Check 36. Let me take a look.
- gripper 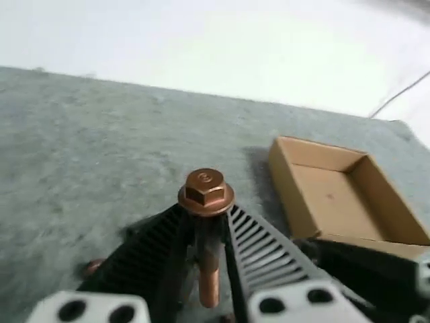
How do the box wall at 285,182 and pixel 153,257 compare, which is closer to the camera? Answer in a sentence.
Pixel 153,257 is the nearer one.
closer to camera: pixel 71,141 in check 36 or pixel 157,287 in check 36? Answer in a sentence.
Pixel 157,287 in check 36 is in front.
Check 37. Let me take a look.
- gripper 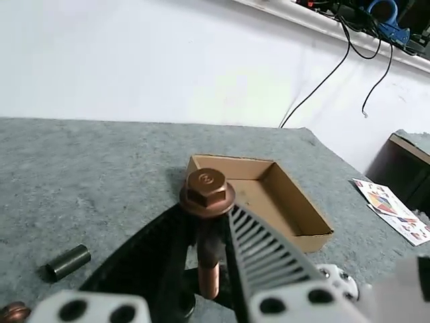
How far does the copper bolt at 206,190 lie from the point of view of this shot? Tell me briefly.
Somewhere near 4.2 in.
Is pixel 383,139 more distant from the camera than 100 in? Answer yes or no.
no
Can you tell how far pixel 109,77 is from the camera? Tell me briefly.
Close to 18.5 in.
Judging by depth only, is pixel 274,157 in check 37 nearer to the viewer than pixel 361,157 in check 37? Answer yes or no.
yes
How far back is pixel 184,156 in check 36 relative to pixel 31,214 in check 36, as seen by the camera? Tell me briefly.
Close to 4.7 in.
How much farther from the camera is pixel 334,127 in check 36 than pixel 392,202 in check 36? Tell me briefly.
By about 7.7 in.
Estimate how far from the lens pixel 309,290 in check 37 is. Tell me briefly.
Close to 3.1 in.
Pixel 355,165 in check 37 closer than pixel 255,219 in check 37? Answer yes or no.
no
